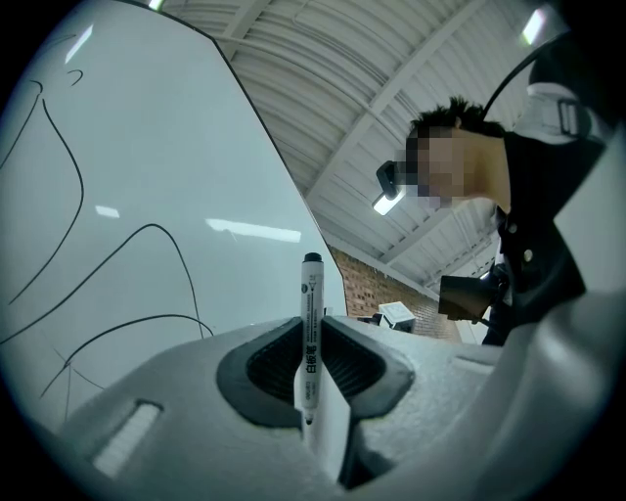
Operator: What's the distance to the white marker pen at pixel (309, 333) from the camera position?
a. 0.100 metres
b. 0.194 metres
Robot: a
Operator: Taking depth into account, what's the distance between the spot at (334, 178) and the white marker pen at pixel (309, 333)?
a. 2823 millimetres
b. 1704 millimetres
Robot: b
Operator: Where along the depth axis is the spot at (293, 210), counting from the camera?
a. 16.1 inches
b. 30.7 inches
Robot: a
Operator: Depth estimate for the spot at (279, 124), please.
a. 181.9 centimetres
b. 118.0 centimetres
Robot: b
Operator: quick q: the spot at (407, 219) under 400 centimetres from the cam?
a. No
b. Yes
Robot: b
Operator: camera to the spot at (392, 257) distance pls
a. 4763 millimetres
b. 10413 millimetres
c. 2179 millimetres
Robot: c
